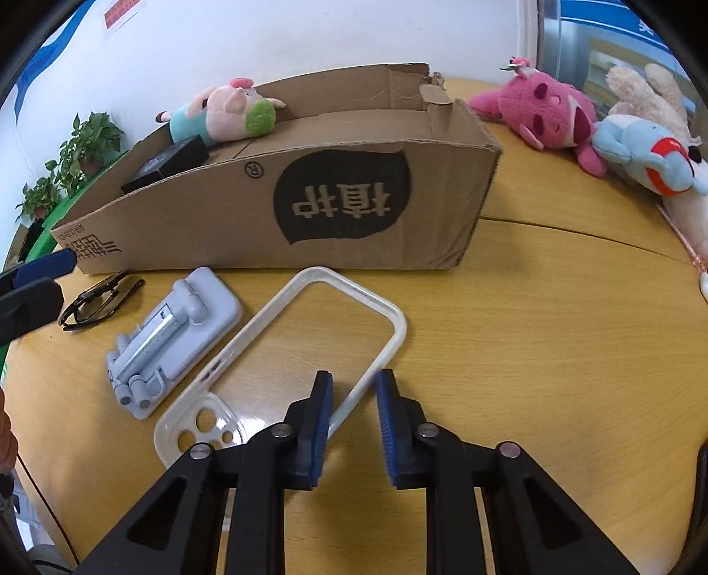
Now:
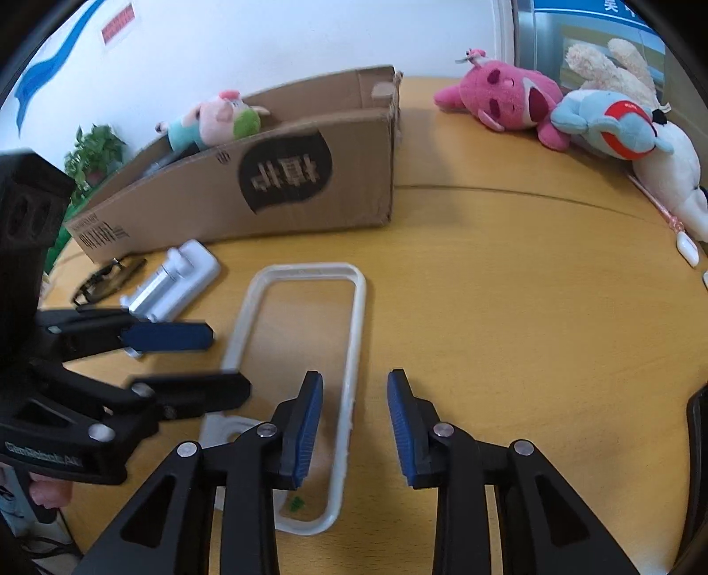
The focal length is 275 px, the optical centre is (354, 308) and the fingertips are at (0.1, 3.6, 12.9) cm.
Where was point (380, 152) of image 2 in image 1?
[473, 186]
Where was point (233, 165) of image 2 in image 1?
[268, 181]
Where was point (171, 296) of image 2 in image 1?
[181, 347]
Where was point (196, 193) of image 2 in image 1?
[212, 212]
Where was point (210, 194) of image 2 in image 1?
[231, 216]
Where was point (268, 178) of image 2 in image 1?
[317, 203]
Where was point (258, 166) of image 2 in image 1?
[306, 188]
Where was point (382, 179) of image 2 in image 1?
[466, 218]
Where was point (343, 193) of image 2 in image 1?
[412, 230]
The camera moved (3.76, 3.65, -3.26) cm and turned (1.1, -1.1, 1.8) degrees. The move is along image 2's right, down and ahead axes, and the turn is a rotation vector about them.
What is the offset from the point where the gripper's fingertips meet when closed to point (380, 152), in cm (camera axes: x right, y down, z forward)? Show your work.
Match in image 1: (473, 186)
Lens distortion: too large to triangulate
Depth ≈ 13.6 cm
Right of the camera ≈ 1.5 cm
Down from the camera ≈ -8.8 cm
From the fingertips = (right, down, depth) - fingertips = (1.5, -8.8, 13.6) - (0.1, 3.6, 12.9) = (1.4, -12.4, 0.7) cm
If I closed now, would that point be between the fingertips? no
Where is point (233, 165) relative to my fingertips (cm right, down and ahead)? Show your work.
Match in image 1: (268, 181)
Lens distortion: too large to triangulate
Depth ≈ 14.3 cm
Right of the camera ≈ -7.6 cm
Down from the camera ≈ -9.0 cm
From the fingertips = (right, down, depth) - fingertips = (-7.6, -9.0, 14.3) - (0.1, 3.6, 12.9) = (-7.7, -12.6, 1.4) cm
If I closed now, would that point be between the fingertips? no
